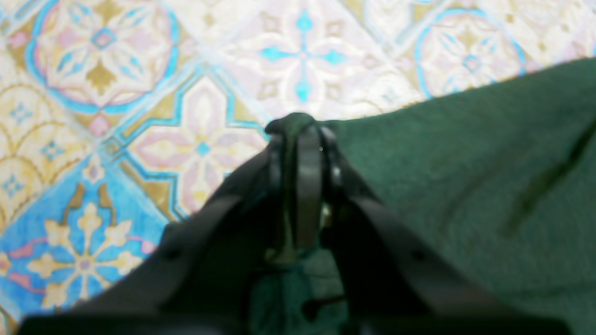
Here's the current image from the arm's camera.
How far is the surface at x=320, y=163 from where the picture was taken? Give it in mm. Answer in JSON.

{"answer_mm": 96}

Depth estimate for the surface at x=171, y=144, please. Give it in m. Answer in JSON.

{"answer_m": 0.172}

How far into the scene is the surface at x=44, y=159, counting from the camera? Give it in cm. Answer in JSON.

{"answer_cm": 16.3}

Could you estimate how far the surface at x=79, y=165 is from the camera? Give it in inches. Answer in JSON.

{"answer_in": 6.5}

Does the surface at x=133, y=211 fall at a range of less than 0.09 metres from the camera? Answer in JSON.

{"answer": false}

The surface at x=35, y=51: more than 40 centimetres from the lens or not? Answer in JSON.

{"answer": false}

